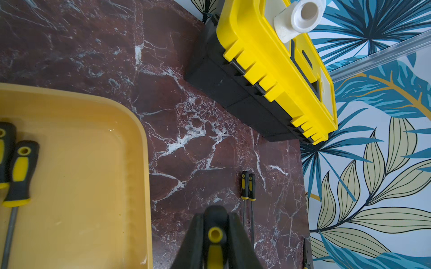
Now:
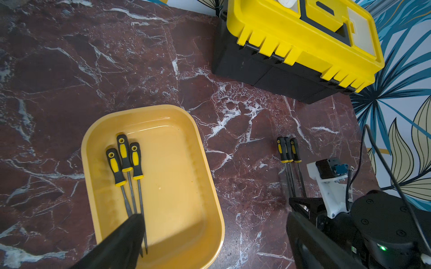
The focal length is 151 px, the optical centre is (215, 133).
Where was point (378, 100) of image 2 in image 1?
[318, 152]
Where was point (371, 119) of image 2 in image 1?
[311, 167]
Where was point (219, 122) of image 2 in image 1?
[179, 139]
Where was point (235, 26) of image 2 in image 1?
[226, 35]
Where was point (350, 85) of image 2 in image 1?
[311, 137]
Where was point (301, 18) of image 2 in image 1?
[291, 58]
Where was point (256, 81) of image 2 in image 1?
[229, 104]
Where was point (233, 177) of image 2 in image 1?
[180, 212]
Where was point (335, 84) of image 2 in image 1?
[300, 132]
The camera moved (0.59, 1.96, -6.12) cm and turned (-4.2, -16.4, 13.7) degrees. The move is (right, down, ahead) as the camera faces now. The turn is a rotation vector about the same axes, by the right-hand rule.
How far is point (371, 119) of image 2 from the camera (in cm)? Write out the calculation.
In image 1: (311, 167)
Lens distortion: small
Without the rotation = (311, 167) rotated by (4.2, 16.4, -13.7) degrees = (392, 127)
Parallax in x = 392 - 371 = 21 px
Pixels from centre = 392 - 215 = 177 px
Depth = (focal length * move right - pixels from centre * move ahead) / parallax = (151 * 0.59 - 177 * (-6.12)) / 21 = (89.09 - (-1083.24)) / 21 = 1172.33 / 21 = 55.8 cm
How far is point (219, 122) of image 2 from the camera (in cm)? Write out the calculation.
In image 1: (179, 139)
Lens distortion: small
Without the rotation = (179, 139) rotated by (4.2, 16.4, -13.7) degrees = (224, 131)
Parallax in y = 131 - 122 = 9 px, too small to triangulate
Depth ~ 35.7 cm
